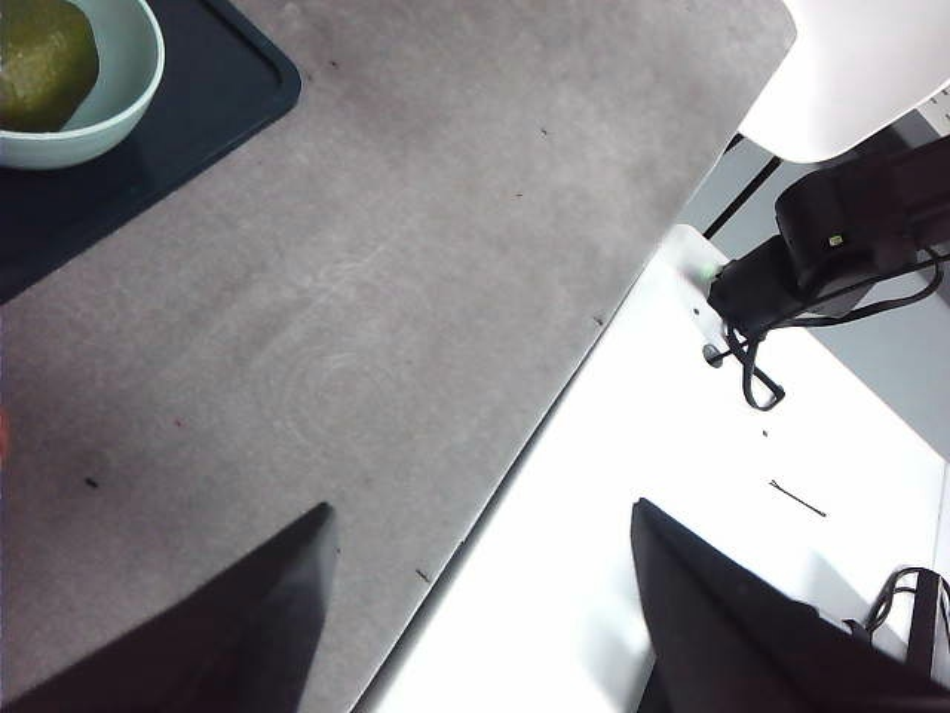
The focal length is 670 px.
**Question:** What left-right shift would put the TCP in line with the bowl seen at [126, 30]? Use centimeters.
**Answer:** left: 18.2 centimeters

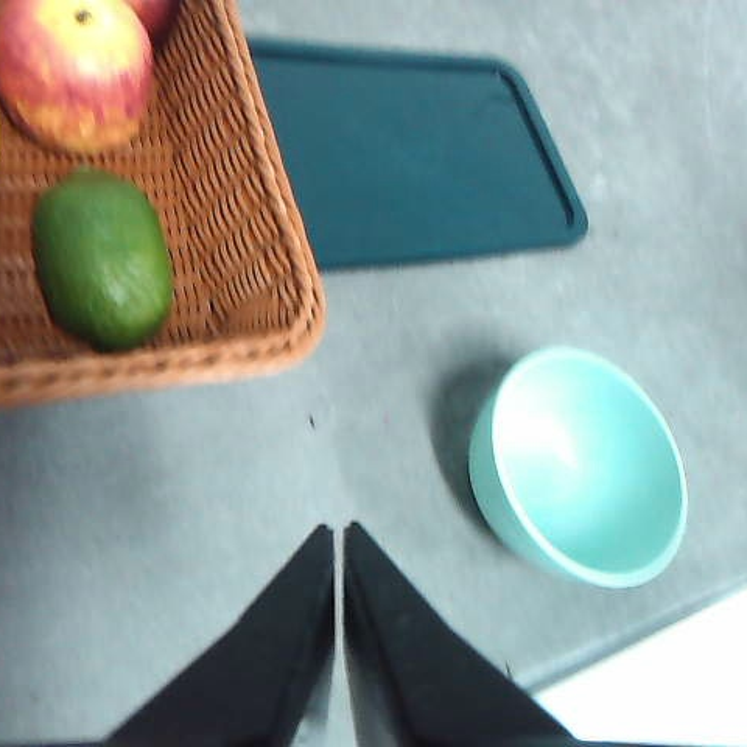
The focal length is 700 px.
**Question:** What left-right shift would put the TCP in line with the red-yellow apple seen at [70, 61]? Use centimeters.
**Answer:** left: 11.5 centimeters

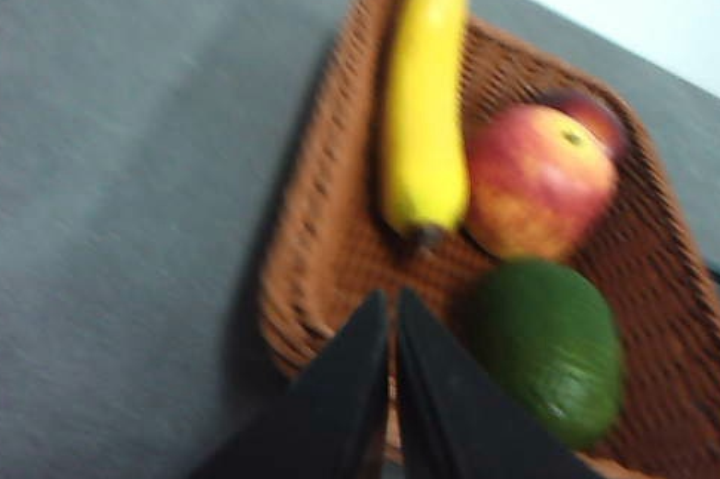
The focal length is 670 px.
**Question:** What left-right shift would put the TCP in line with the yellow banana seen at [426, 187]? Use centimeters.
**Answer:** right: 1.3 centimeters

